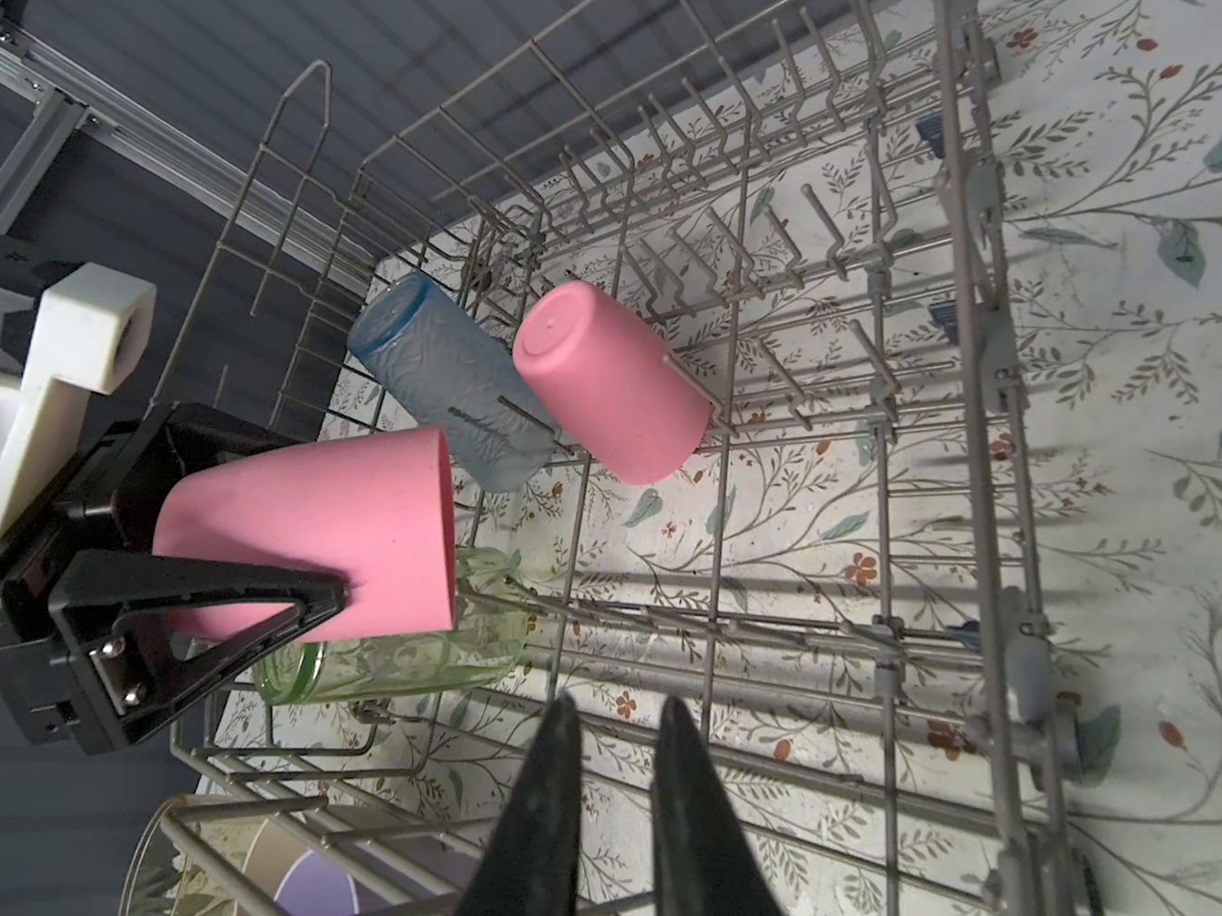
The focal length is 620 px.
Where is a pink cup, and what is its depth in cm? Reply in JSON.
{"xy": [589, 355], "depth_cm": 31.3}
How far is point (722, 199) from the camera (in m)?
0.50
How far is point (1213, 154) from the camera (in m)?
0.29
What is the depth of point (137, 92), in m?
0.73
